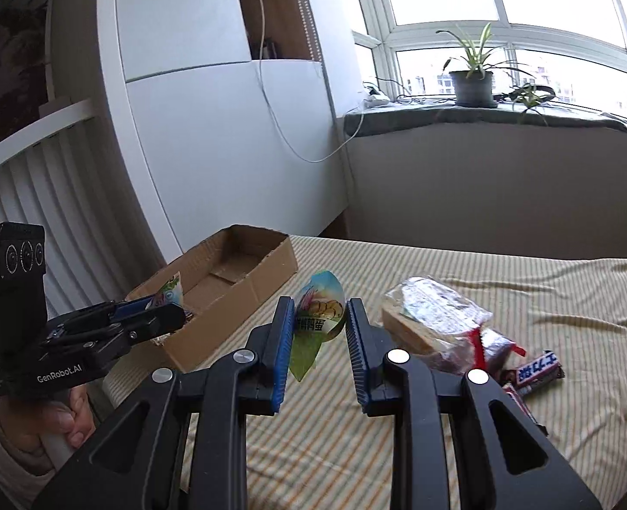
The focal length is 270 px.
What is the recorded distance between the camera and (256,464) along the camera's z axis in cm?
18.1

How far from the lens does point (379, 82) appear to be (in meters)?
1.176

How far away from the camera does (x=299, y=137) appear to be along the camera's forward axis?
0.663 metres

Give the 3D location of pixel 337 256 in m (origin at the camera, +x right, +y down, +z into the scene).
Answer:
(0.040, 0.003, 0.445)

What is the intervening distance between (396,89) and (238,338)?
1.421 meters

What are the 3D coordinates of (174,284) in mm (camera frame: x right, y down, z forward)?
(-93, 21, 163)

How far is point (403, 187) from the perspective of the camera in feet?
2.552

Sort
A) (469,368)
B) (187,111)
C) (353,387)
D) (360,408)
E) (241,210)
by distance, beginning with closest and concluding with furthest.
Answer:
1. (469,368)
2. (360,408)
3. (353,387)
4. (187,111)
5. (241,210)

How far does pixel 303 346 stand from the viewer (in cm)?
10.9

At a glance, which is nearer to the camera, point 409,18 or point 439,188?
point 439,188

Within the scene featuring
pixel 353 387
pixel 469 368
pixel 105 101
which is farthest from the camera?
pixel 105 101

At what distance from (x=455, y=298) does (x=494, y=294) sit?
0.263 ft

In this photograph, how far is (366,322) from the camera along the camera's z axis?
99 mm

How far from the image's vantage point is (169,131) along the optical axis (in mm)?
371

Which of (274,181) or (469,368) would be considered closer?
(469,368)

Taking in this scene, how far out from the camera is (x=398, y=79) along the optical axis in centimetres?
118.4

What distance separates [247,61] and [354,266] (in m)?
0.495

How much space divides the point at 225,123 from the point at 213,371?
1.691 ft

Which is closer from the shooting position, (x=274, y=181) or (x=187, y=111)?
(x=187, y=111)

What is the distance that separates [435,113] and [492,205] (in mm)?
308

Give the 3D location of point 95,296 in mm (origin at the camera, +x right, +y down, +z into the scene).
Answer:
(-440, 92, 404)

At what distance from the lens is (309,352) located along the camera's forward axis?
4.29 inches

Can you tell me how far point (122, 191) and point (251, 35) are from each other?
0.652 meters
